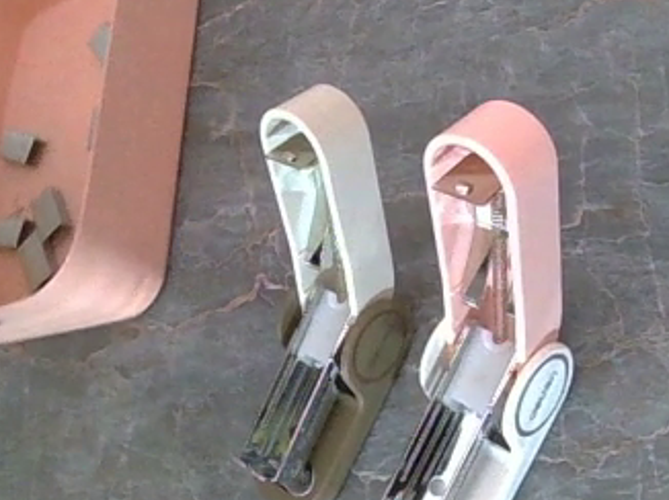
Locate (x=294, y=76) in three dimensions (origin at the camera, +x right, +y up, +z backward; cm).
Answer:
(-1.4, 6.0, -28.5)

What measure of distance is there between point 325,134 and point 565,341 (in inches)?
3.09

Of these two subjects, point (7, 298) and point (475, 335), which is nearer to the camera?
point (475, 335)

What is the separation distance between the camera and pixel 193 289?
0.278 metres

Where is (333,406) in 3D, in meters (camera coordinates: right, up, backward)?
(0.000, -0.042, -0.214)

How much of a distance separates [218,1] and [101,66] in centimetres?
6.2

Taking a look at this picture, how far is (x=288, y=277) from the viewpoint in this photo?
25.5cm

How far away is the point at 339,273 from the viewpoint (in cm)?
21.1

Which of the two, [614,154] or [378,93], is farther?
[378,93]

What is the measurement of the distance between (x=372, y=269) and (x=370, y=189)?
0.070ft

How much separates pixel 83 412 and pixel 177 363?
0.046m

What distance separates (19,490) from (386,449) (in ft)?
0.509

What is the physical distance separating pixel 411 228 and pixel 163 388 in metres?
0.102

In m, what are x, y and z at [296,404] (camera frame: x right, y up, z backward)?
(-0.010, -0.041, -0.212)

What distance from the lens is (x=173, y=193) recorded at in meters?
0.297

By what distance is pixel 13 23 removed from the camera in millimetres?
388

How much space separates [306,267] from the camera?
21.1 cm

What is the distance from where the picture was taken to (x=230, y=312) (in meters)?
0.264

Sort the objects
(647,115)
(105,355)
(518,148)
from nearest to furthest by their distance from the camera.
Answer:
(518,148)
(647,115)
(105,355)

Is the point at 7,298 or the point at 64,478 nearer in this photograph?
the point at 64,478

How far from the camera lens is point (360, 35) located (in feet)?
0.897

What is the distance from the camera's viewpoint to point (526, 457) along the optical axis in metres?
0.185

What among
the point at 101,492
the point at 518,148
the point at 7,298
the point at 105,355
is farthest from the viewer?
the point at 7,298
